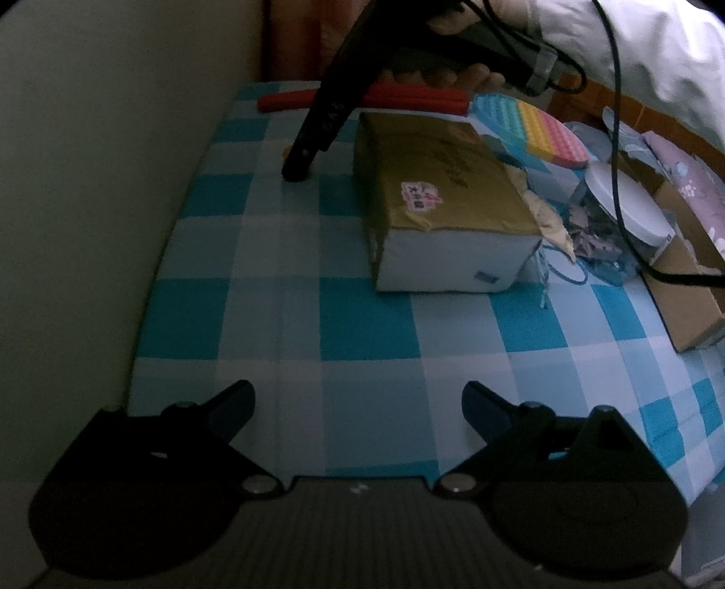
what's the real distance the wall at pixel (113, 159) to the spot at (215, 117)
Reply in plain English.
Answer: Straight-line distance, the wall at pixel (113, 159) to the spot at (215, 117): 19.6cm.
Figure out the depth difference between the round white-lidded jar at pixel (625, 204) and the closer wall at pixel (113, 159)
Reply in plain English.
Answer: Measured from the camera, the round white-lidded jar at pixel (625, 204) sits behind the wall at pixel (113, 159) by 6.9cm.
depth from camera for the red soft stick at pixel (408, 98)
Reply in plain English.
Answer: The picture puts the red soft stick at pixel (408, 98) at a depth of 36.0cm.
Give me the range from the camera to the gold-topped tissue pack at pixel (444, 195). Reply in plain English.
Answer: The gold-topped tissue pack at pixel (444, 195) appears at a camera distance of 16.9cm.
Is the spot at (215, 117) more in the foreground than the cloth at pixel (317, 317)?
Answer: no
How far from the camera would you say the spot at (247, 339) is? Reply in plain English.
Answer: Relative to the camera, the spot at (247, 339) sits at a depth of 17.5cm.
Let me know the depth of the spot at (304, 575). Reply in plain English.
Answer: The distance between the camera and the spot at (304, 575) comes out to 3.5cm.
